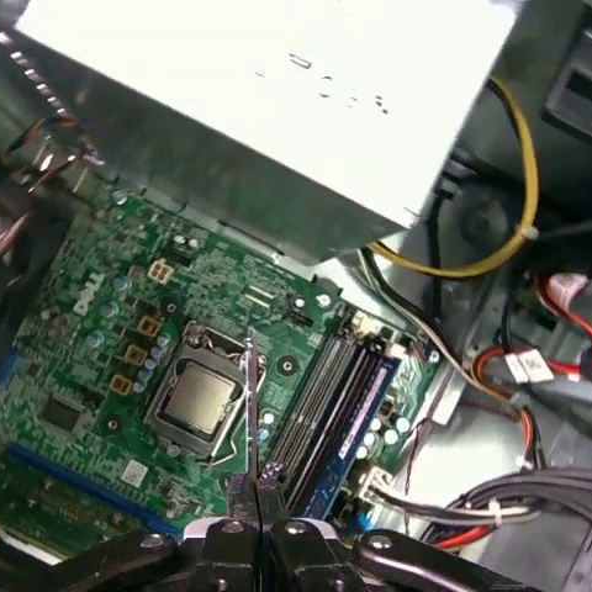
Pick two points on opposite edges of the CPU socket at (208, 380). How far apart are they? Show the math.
Real span ≈ 6.6 cm
Opposite edges: (180, 444), (227, 338)
Apparent span = √((227 - 180)² + (444 - 338)²) = 116 px
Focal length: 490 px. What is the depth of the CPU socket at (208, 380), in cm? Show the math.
Distance from the camera = focal length · real span / apparent span = 490 · 6.6 / 116 = 27.9 cm
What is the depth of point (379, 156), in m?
0.143
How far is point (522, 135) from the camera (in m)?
0.210
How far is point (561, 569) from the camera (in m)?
0.306
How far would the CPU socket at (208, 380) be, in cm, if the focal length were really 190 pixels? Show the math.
Distance from the camera = focal length · real span / apparent span = 190 · 6.6 / 116 = 10.8 cm
